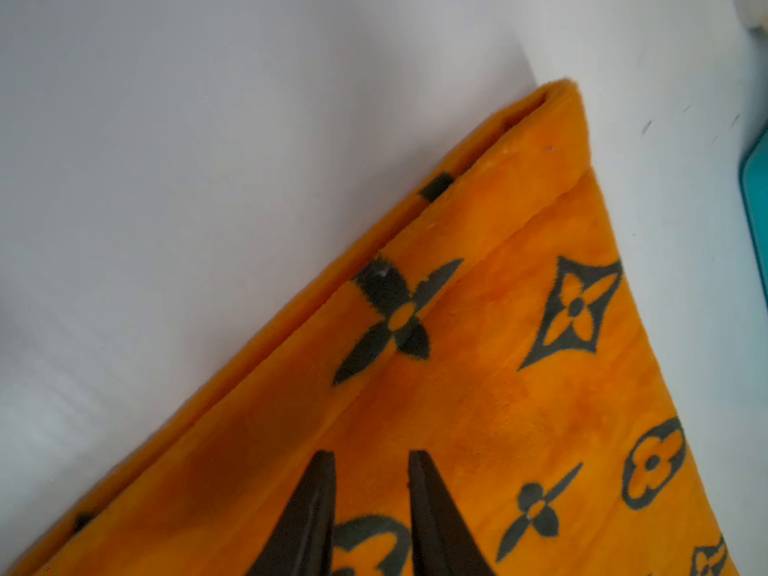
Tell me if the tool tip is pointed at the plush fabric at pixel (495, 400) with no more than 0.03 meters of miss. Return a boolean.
False
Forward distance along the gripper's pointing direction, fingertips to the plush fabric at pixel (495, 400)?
4 centimeters
